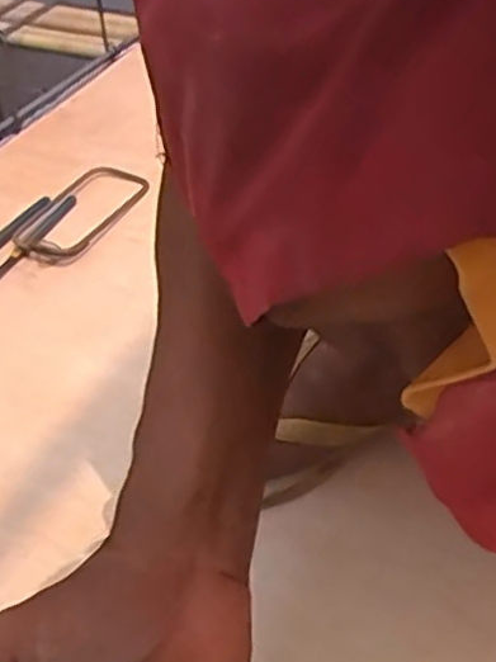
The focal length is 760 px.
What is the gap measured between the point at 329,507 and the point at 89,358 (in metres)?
0.243

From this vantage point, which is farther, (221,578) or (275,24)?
(221,578)

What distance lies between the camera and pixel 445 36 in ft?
0.381

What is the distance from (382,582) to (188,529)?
0.704ft

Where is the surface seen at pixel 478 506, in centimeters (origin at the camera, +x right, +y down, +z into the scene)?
(7.4, 5.6, 23.7)

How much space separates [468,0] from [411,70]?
13 mm

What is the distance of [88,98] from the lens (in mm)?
952

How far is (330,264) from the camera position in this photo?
12.8 cm

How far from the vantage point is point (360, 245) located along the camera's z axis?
0.122 meters

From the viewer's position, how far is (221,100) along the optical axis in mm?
151

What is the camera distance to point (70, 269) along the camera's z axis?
704 mm

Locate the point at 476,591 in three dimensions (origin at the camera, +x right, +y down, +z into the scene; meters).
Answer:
(0.135, 0.154, 0.434)

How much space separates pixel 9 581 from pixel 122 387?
0.167 meters

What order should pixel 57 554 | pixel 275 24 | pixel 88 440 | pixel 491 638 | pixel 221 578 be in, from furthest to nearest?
pixel 88 440 > pixel 57 554 > pixel 491 638 > pixel 221 578 > pixel 275 24

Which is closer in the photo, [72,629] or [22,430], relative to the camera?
[72,629]

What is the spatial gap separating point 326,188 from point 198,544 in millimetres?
175

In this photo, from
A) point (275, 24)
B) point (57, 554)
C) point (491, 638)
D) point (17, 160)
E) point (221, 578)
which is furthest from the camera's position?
point (17, 160)

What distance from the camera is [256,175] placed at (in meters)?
0.147

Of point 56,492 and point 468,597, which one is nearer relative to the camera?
point 468,597

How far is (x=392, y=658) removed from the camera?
16.14 inches

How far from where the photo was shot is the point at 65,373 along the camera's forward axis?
1.980 feet

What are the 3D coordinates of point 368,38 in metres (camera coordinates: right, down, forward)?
(0.019, -0.046, 0.122)

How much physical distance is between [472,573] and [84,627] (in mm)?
277
